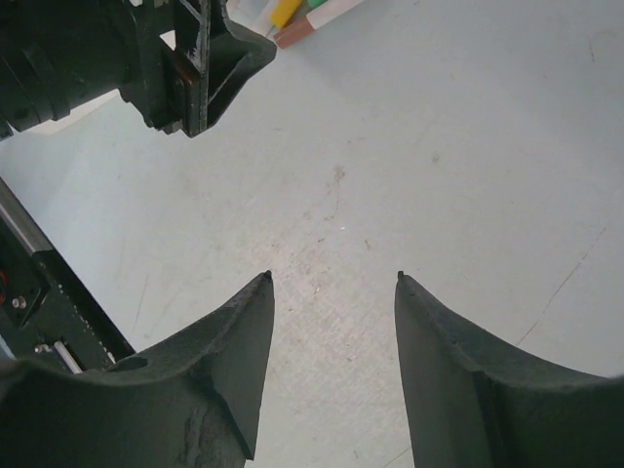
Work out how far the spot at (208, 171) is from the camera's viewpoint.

0.363 metres or so.

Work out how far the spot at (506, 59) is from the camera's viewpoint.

0.256 metres or so.

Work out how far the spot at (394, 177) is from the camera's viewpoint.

0.293 metres or so.

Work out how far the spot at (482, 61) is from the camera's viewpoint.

0.262 metres or so.

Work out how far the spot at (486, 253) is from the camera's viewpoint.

0.270 metres or so.

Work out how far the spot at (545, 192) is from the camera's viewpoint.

0.252 metres or so.

